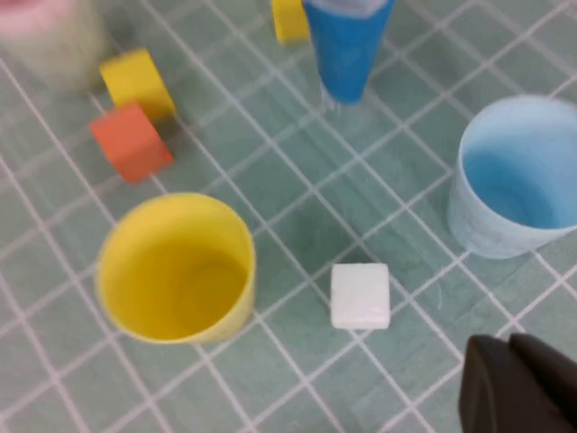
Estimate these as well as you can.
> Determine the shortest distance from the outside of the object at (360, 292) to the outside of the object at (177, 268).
1.7 inches.
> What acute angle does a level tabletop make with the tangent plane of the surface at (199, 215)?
86 degrees.
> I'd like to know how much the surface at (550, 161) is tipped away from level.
80 degrees.
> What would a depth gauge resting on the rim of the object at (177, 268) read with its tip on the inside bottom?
3.3 inches.
